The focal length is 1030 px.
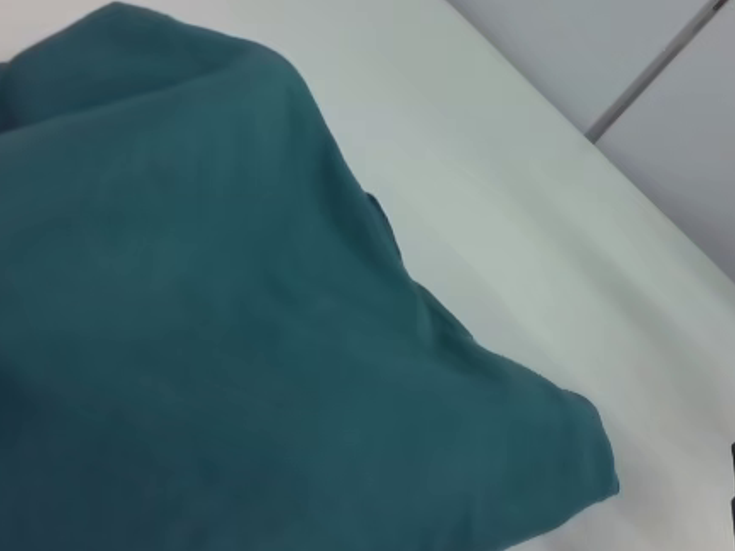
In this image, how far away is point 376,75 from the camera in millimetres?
616

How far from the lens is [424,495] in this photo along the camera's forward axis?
0.868 ft

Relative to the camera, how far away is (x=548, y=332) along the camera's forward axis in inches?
20.14

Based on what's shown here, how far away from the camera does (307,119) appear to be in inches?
13.07

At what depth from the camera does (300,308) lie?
295 millimetres

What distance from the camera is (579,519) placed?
41.0 cm

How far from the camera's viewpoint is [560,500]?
0.951 ft

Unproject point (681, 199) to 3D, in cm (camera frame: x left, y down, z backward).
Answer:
(-23.8, -5.8, -78.3)

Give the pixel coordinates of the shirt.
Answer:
(157, 378)

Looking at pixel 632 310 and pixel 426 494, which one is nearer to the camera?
pixel 426 494

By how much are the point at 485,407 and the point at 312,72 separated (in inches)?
12.29

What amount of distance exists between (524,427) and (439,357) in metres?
0.03

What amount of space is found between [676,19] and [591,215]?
0.18 m

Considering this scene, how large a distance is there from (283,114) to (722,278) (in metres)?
0.52

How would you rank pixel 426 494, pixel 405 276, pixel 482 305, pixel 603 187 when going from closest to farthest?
pixel 426 494 → pixel 405 276 → pixel 482 305 → pixel 603 187

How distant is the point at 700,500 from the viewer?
1.590ft

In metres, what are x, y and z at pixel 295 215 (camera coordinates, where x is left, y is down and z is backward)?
(0.022, -0.019, -0.317)

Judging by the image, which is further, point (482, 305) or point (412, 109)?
point (412, 109)
